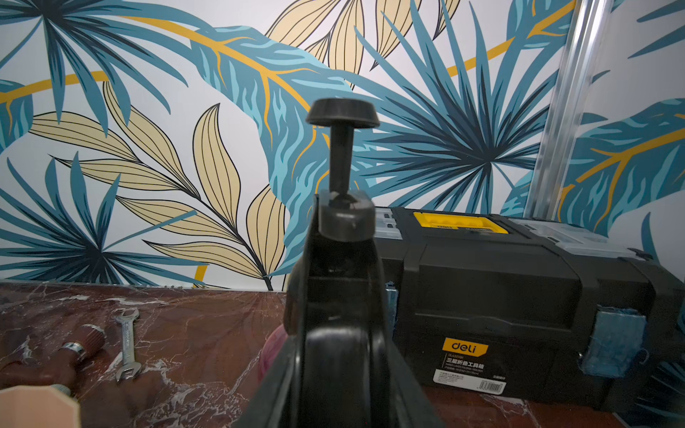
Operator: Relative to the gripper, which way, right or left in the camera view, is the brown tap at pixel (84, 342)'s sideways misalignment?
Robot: Left.
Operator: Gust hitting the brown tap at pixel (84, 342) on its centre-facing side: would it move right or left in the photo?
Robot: Left.
